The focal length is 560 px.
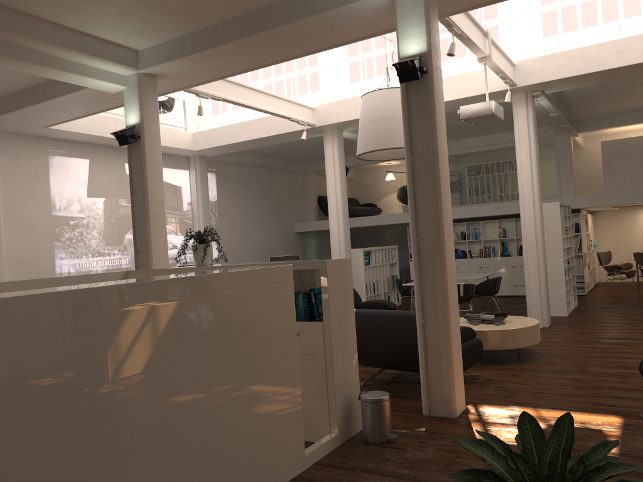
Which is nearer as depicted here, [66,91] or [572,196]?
[66,91]

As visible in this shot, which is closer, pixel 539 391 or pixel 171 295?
pixel 171 295

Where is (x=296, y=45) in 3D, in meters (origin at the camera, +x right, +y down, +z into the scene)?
(-0.37, -2.85, 8.11)

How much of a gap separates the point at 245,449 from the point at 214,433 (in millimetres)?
421

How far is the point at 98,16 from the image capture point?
24.4 feet

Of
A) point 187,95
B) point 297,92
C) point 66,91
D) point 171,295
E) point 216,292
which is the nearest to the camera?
point 171,295

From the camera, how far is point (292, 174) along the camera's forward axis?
21.7 meters

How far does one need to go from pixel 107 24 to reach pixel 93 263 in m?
7.50

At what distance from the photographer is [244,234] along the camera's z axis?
18913 mm

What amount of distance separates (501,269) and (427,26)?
12945mm

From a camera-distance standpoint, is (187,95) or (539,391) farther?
(187,95)

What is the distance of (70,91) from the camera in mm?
9675

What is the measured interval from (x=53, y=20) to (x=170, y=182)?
881cm

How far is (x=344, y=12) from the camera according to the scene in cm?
708

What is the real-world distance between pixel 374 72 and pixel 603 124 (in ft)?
25.1

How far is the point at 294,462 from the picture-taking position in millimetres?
5037

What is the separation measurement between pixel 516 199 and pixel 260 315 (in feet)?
50.4

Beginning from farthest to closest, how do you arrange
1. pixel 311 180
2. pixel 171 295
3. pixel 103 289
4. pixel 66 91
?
pixel 311 180 > pixel 66 91 > pixel 171 295 > pixel 103 289

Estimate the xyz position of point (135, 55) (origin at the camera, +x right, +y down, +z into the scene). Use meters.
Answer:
(-2.93, -2.92, 8.76)

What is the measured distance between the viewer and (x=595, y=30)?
37.6ft

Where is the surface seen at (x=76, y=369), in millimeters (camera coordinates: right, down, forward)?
(-1421, 744, 3227)

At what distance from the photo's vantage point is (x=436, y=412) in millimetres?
6423

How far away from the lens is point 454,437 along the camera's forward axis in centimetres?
575
